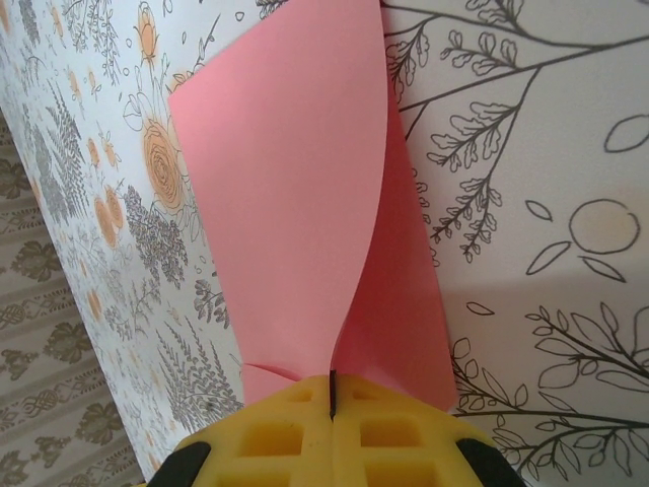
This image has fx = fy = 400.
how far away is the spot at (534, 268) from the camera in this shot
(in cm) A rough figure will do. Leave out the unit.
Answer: 7
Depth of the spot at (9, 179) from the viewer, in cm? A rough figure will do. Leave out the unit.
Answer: 63
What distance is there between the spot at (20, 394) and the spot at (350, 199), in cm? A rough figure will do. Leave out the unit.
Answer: 72
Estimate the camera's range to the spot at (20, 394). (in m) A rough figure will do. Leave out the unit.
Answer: 0.59
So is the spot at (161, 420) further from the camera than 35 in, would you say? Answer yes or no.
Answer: No.
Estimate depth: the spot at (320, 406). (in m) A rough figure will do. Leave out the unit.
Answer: 0.07
